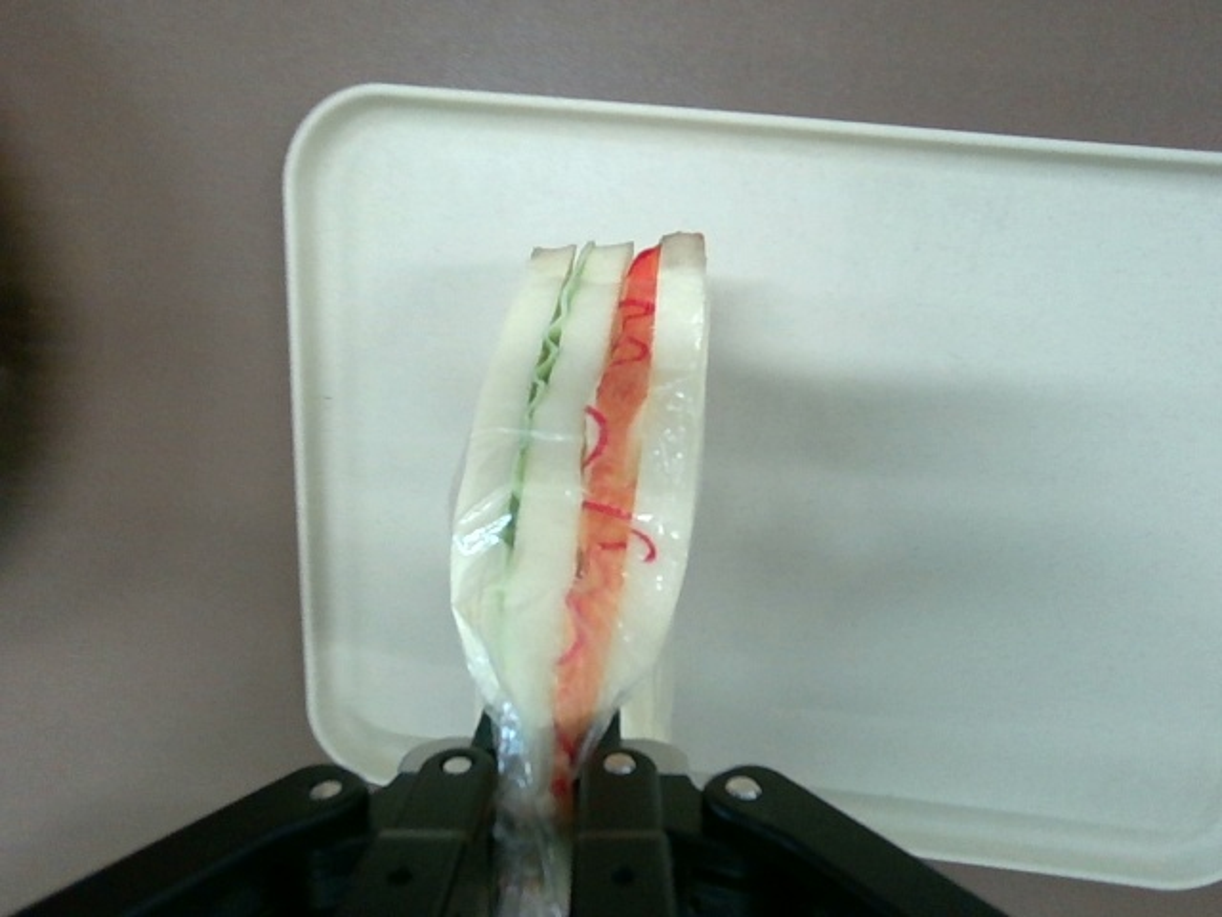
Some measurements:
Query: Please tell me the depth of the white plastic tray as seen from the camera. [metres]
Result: The scene depth at the white plastic tray is 0.271m.
